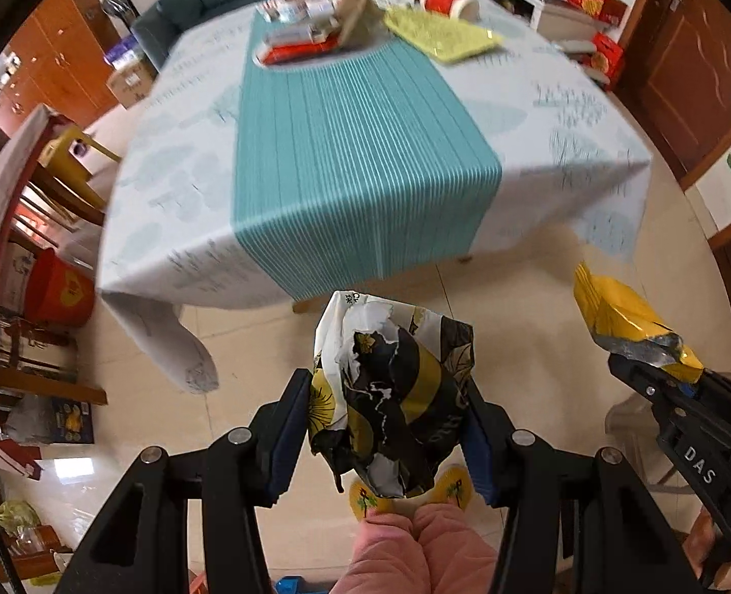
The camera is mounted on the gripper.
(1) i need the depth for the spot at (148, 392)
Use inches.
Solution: 34.2 inches
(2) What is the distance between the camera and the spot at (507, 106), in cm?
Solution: 26.5 centimeters
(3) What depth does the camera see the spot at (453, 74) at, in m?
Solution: 0.286 meters
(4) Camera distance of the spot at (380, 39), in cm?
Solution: 32.2 centimeters
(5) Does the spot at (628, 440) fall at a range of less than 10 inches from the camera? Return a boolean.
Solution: False
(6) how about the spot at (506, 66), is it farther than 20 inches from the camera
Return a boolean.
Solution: False
